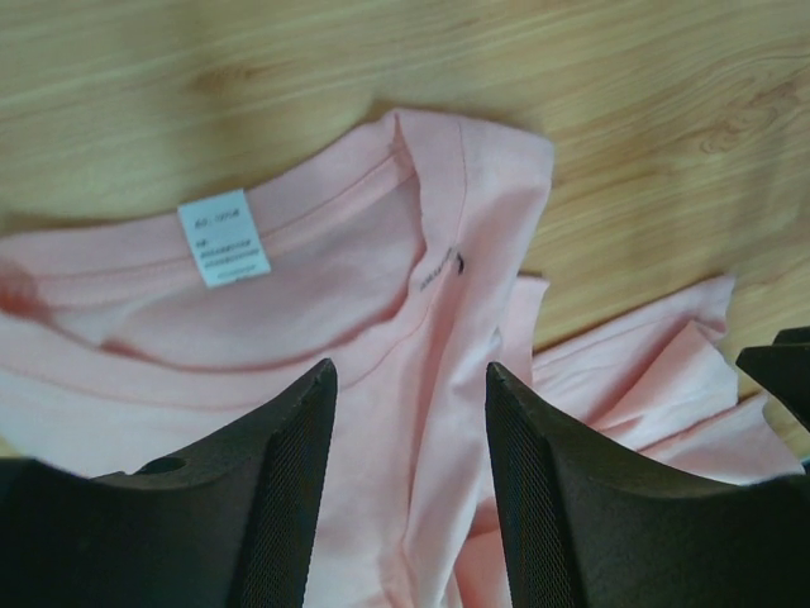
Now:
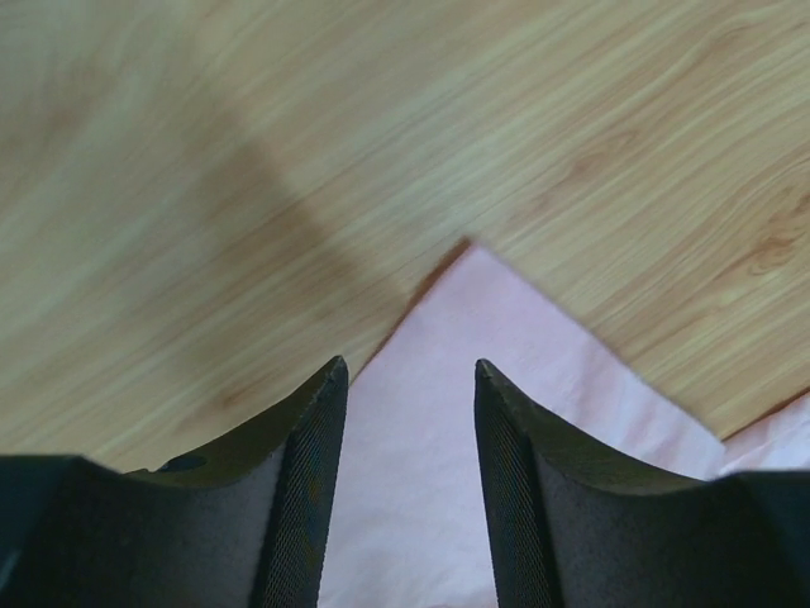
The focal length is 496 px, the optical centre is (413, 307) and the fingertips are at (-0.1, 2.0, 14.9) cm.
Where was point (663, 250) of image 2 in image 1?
[649, 91]
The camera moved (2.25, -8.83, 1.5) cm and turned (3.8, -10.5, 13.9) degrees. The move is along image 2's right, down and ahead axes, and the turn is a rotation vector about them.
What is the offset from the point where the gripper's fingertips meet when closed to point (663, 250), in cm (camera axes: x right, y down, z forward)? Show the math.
Same point in image 1: (649, 91)
Lens distortion: small
With the camera's turn undone = (649, 91) rotated by (-3.8, 10.5, -13.9) degrees = (699, 45)
Shift in y = 45 − 250 = -205 px
Pixels from centre = 45 − 307 = -262 px
Depth = (focal length × move down − pixels from centre × move ahead) ÷ shift = (496 × (-8.83) − (-262) × 1.5) ÷ (-205) = (-4379.68 − (-393)) ÷ (-205) = -3986.68 ÷ (-205) = 19.4 cm
Right of the camera = (x − centre x) × depth ÷ focal length = (663 − 413) × 19.4 ÷ 496 = 9.8 cm
Down from the camera = (y − centre y) × depth ÷ focal length = (250 − 307) × 19.4 ÷ 496 = -2.2 cm
From the fingertips = (right, down, depth) − fingertips = (9.8, -2.2, 19.4) − (-0.1, 2.0, 14.9) = (9.9, -4.2, 4.5) cm
Between the fingers? no
